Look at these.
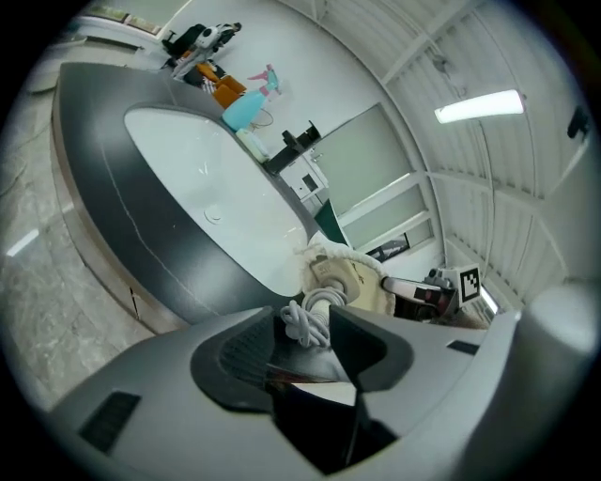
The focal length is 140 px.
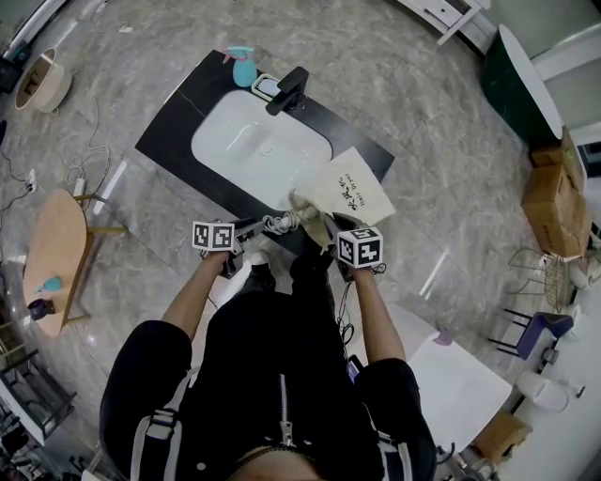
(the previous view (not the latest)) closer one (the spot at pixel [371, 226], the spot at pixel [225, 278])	The spot at pixel [225, 278].
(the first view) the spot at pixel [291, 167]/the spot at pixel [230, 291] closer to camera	The spot at pixel [230, 291].
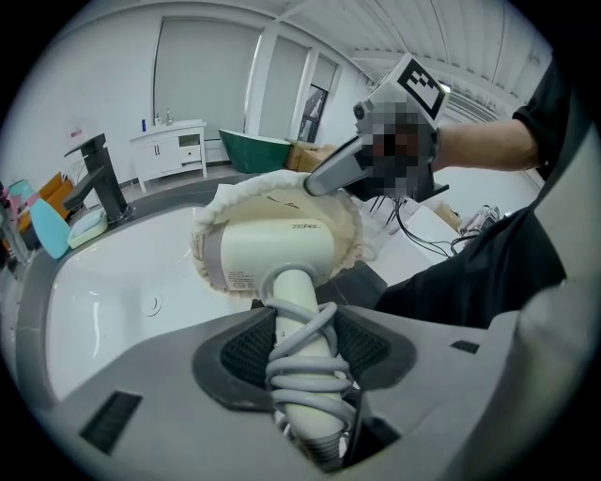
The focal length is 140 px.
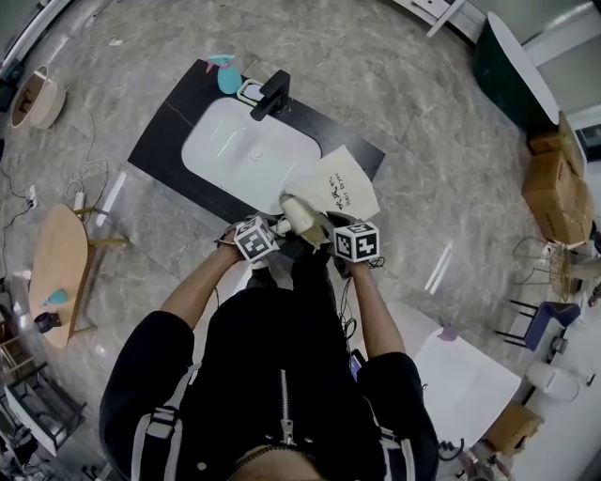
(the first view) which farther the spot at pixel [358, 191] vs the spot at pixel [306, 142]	The spot at pixel [358, 191].
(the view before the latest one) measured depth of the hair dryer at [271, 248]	11cm.
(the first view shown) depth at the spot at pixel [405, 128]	188cm.
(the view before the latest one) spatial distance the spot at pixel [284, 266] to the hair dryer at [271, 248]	2cm.
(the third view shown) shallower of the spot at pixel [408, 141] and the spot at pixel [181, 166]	The spot at pixel [408, 141].
